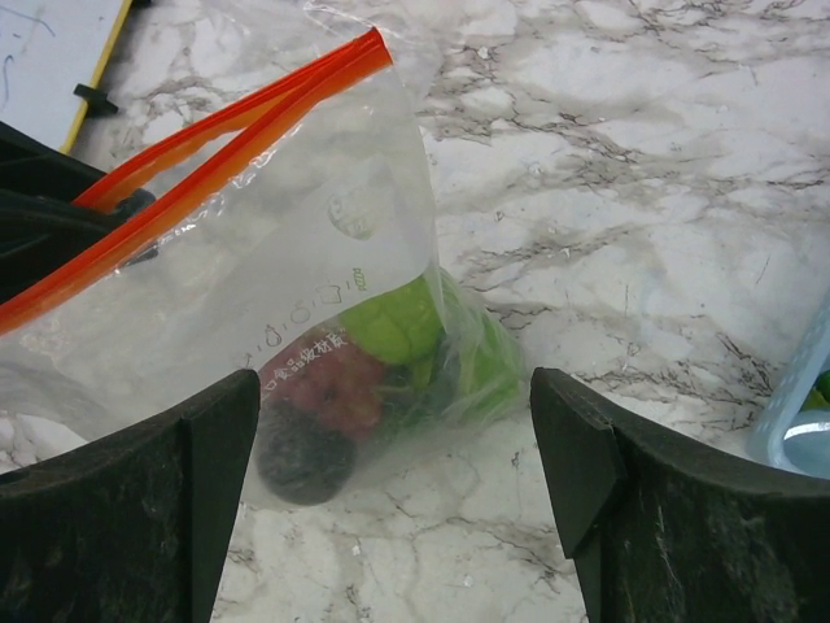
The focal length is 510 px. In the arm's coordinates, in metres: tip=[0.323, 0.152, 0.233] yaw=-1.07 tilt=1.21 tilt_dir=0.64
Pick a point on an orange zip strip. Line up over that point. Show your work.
Orange zip strip: at (365, 57)
Going straight down, the gripper lands at: (511, 431)
Gap right in the image ≈ -0.002 m
Gap up in the image ≈ 0.097 m
Image right, in the arm's axes = (cos(yaw), sin(yaw)) = (cos(-1.07), sin(-1.07)) = (0.480, -0.877)
Image up, in the arm's axes = (-sin(yaw), cos(yaw)) = (0.877, 0.480)
Move = gap right × image right + gap up × image up = -0.002 × (0.480, -0.877) + 0.097 × (0.877, 0.480) = (0.084, 0.048) m
New position = tip + move = (0.323, 0.152) + (0.084, 0.048) = (0.407, 0.200) m
Distance to move = √(0.084² + 0.048²) = 0.097 m
Lined up already (within 0.02 m)? 0.097 ≥ 0.02, so no
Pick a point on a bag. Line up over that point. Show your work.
Bag: at (292, 271)
Going straight down, the gripper lands at: (511, 431)
Gap right in the image ≈ -0.051 m
Gap up in the image ≈ 0.048 m
Image right, in the arm's axes = (cos(yaw), sin(yaw)) = (cos(-1.07), sin(-1.07)) = (0.480, -0.877)
Image up, in the arm's axes = (-sin(yaw), cos(yaw)) = (0.877, 0.480)
Move = gap right × image right + gap up × image up = -0.051 × (0.480, -0.877) + 0.048 × (0.877, 0.480) = (0.018, 0.068) m
New position = tip + move = (0.323, 0.152) + (0.018, 0.068) = (0.341, 0.220) m
Distance to move = √(0.018² + 0.068²) = 0.070 m
Lined up already (within 0.02 m)? 0.070 ≥ 0.02, so no
